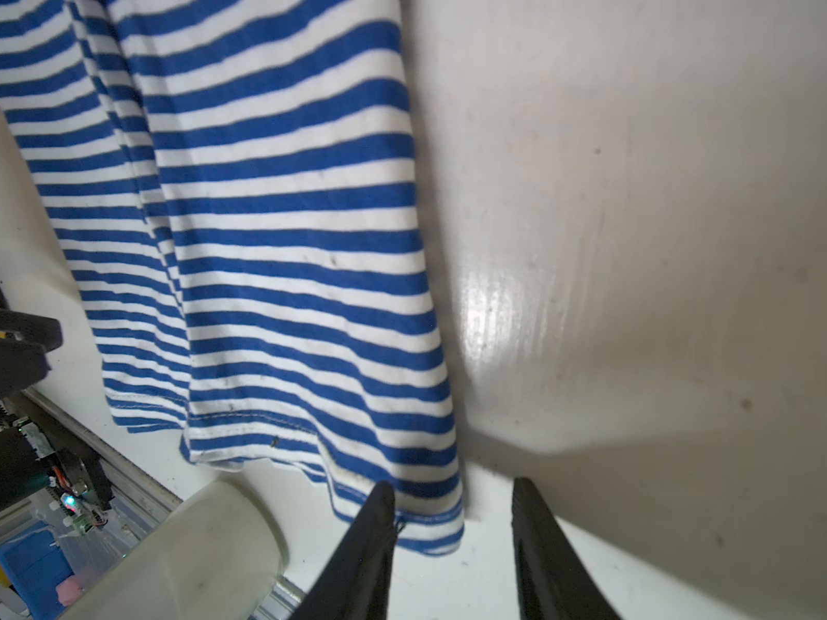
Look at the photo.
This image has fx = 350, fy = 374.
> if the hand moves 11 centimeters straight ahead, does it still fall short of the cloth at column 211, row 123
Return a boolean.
False
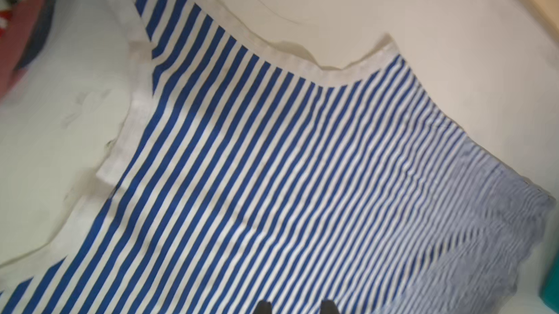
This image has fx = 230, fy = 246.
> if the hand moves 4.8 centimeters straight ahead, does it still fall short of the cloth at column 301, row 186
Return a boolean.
True
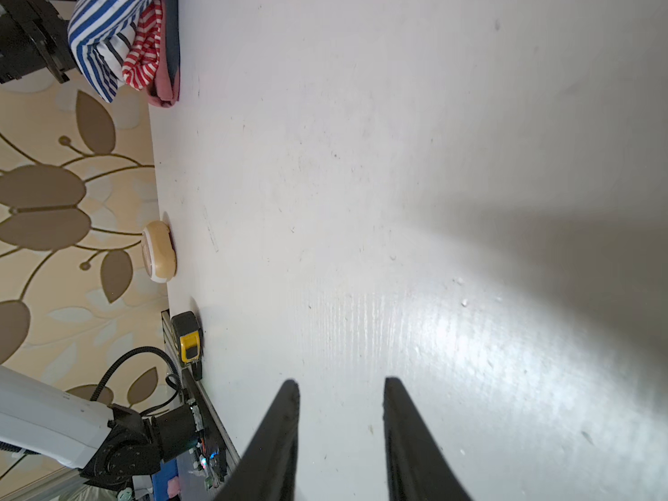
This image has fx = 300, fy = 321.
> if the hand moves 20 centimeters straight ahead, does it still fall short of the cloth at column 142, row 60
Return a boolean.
True
